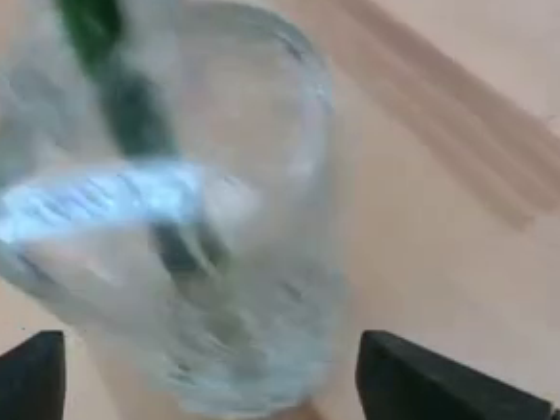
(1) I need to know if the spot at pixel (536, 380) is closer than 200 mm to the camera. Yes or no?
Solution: yes
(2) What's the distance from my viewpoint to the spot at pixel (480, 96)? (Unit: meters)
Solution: 0.20 m
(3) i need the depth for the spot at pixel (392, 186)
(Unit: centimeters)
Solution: 19 cm
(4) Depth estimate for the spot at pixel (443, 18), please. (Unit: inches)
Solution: 9 in
